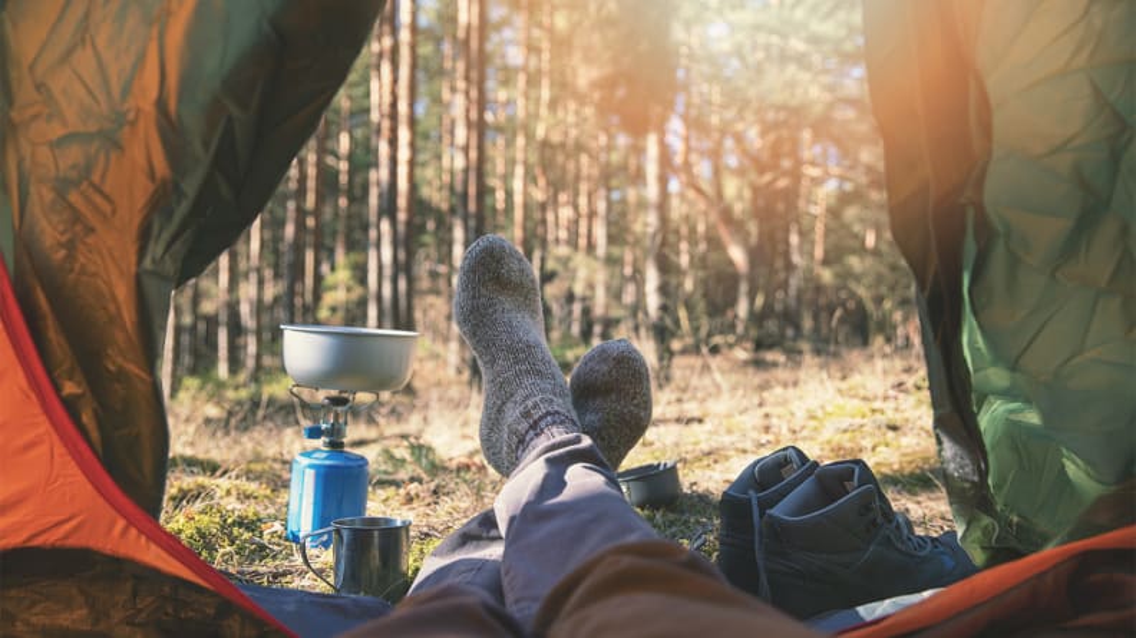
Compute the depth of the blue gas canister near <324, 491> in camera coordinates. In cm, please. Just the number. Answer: 139.5
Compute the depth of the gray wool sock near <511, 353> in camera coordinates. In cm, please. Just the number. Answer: 136.0
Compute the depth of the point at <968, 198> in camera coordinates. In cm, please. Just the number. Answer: 96.8
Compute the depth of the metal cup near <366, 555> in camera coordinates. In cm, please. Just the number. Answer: 116.9
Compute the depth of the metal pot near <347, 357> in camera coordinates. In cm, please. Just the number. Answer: 138.1
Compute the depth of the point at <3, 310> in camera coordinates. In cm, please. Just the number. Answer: 92.8
